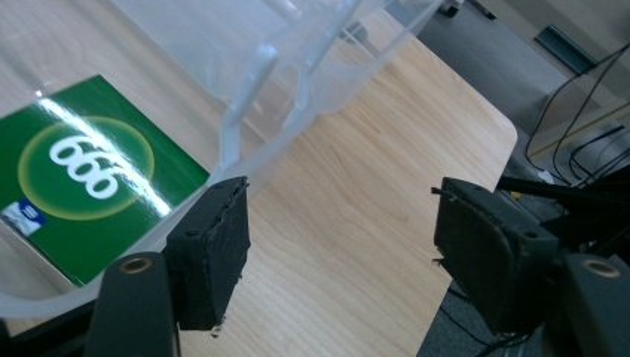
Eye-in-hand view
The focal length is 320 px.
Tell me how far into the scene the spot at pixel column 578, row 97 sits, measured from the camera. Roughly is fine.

1.19 m

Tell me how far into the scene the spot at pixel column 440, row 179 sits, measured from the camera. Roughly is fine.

0.34 m

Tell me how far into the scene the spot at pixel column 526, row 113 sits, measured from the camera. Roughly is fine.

1.55 m

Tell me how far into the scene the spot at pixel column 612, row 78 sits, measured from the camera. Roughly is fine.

1.08 m

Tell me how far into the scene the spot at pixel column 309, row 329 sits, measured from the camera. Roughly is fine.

0.23 m

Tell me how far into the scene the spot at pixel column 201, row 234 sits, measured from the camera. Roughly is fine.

0.07 m

